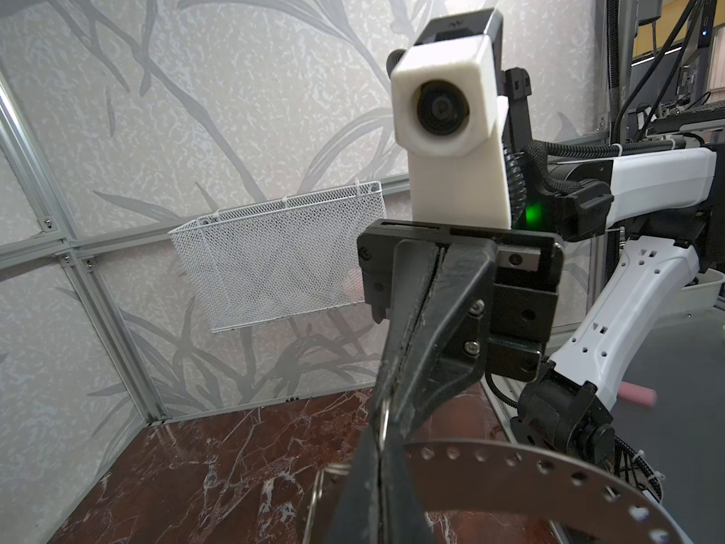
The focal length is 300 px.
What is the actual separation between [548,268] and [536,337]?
3.3cm

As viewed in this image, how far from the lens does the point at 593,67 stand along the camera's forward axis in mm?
509

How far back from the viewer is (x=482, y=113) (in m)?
0.098

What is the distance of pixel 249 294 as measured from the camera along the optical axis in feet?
2.043

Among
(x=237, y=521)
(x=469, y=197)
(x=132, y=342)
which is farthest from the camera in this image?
(x=132, y=342)

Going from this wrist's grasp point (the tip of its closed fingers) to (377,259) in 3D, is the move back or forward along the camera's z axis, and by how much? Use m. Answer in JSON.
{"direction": "forward", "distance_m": 0.069}

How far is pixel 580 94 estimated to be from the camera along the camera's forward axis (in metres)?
0.523

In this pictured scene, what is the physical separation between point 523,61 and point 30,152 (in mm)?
868

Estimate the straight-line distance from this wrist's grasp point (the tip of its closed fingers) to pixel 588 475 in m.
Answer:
0.071

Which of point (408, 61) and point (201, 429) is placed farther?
point (201, 429)

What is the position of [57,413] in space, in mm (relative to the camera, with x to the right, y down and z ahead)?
(-530, 231, 567)

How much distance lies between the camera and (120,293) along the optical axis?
2.175 feet

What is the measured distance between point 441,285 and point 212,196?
1.932 ft

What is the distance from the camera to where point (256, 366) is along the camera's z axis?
71.7 cm

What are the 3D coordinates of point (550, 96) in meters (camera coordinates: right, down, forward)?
(0.340, -0.295, 0.526)

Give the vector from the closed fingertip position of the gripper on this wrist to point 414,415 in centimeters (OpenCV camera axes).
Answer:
(1.3, -0.4, 1.1)

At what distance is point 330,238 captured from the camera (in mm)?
592

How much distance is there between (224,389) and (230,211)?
405 mm

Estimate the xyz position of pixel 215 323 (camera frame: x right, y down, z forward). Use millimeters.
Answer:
(-256, 84, 551)

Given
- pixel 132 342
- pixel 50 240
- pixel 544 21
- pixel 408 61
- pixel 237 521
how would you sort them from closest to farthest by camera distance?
pixel 408 61 → pixel 237 521 → pixel 544 21 → pixel 50 240 → pixel 132 342

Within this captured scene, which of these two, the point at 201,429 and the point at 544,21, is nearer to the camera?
the point at 544,21

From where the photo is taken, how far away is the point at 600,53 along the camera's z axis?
49.6cm

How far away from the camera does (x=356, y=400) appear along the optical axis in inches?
23.81

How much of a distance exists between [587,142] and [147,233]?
831 mm

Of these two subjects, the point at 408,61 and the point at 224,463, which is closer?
the point at 408,61

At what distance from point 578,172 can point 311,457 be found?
522mm

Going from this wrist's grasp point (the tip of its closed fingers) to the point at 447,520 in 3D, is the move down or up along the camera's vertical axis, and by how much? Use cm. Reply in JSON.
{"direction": "down", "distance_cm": 24.1}
